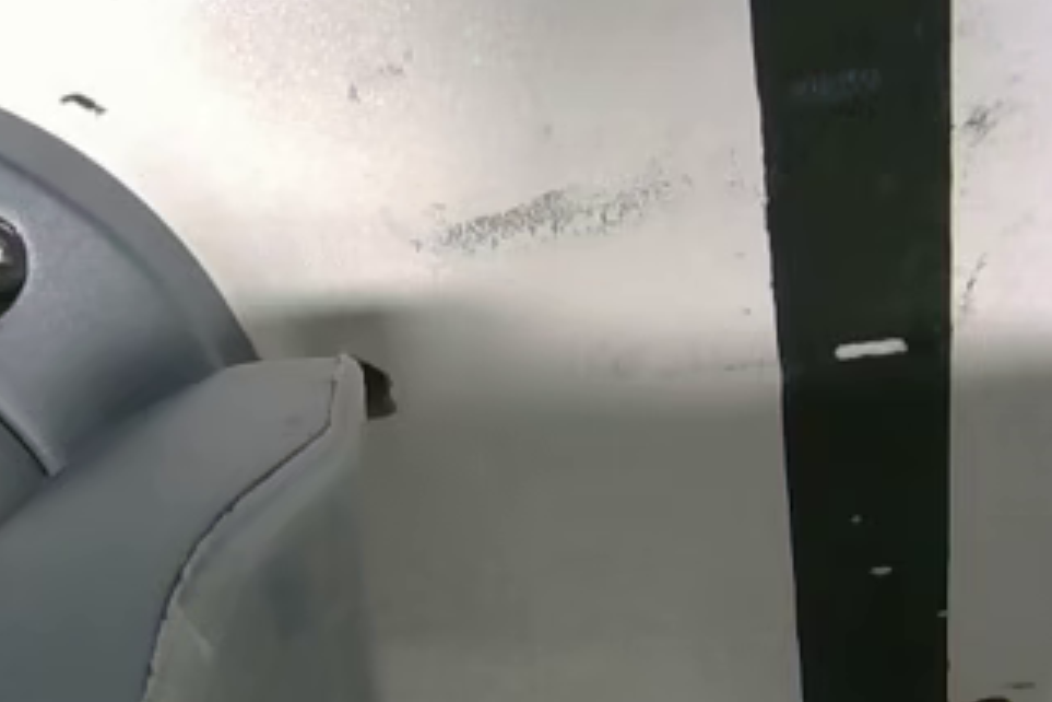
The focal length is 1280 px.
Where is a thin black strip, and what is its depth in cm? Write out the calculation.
Pixel: (853, 224)
Endpoints: (769, 229), (949, 228)
Apparent size = √((949 - 769)² + (229 - 228)²) = 180 px
Physical size ≈ 2.0 cm
Distance from the camera = focal length · physical size / apparent size = 1280 · 2.0 / 180 = 14.2 cm
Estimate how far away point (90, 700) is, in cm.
8.0
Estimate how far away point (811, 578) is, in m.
0.174
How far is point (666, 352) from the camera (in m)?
0.157
